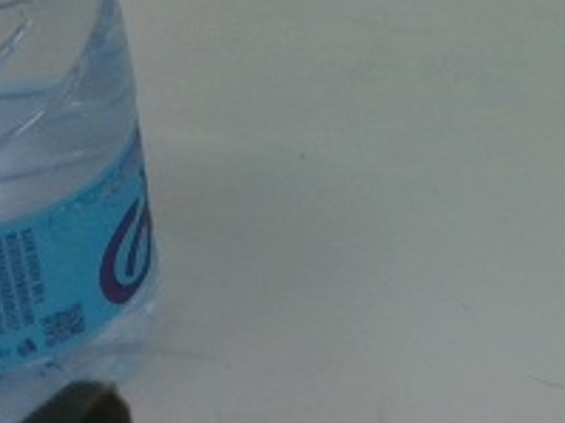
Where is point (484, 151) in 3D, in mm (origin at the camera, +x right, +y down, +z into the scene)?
(57, -17, 364)

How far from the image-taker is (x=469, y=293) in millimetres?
322

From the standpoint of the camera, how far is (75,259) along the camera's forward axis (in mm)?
266

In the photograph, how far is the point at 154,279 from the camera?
300 millimetres

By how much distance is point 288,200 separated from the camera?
35.0 cm

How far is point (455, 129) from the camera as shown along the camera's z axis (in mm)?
371

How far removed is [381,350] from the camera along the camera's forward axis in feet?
1.014

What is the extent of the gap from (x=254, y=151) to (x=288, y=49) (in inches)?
2.02

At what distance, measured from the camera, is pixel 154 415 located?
29.7cm

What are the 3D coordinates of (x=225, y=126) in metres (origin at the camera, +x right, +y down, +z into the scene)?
(-0.016, -0.025, 0.374)

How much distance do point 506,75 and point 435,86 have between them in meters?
0.024

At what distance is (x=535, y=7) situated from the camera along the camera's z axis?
42.0 centimetres

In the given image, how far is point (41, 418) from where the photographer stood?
0.361 ft

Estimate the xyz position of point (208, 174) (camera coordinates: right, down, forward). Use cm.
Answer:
(-2.0, -1.0, 35.8)

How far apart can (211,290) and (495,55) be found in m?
0.131

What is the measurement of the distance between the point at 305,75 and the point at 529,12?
82mm
